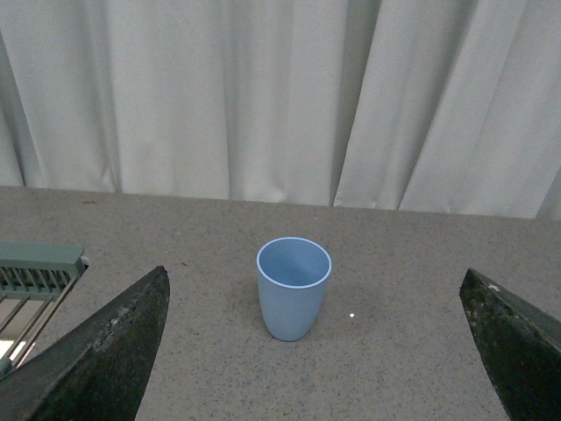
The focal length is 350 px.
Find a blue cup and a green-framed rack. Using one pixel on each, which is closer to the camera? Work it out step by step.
Blue cup: at (293, 288), depth: about 33.4 cm
Green-framed rack: at (36, 280), depth: about 47.6 cm
Comparison: 33.4 < 47.6
Closer to the camera: blue cup
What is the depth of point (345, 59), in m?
0.532
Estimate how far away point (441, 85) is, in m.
0.546
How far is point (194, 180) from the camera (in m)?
0.643
